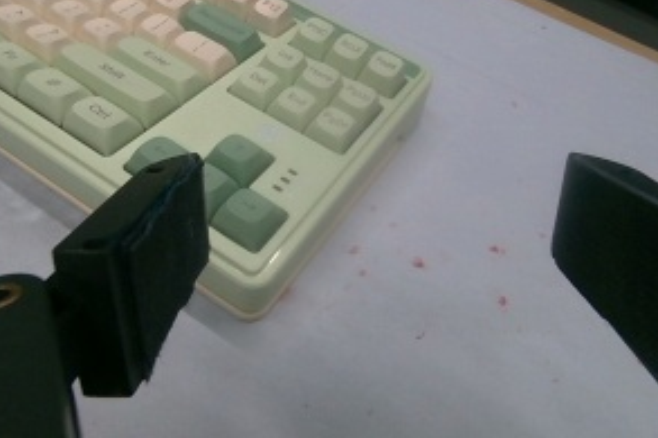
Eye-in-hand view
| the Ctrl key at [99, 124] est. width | 0.023 meters. |
